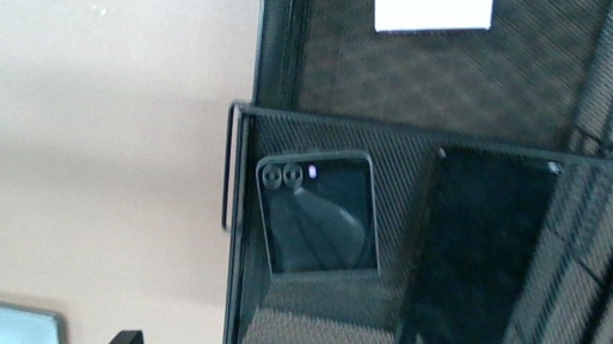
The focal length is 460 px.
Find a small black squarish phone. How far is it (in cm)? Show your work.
Pixel: (318, 204)
Edge pixels: (264, 218), (374, 211)
Size in the image = sqrt((374 - 264)**2 + (218 - 211)**2) = 110 px
Real size ~ 7.4 cm
Distance from the camera = focal length * real size / size in the image = 460 * 7.4 / 110 = 30.9 cm
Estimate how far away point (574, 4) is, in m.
0.36
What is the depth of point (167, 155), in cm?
44.9
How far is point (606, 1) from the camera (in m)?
0.36
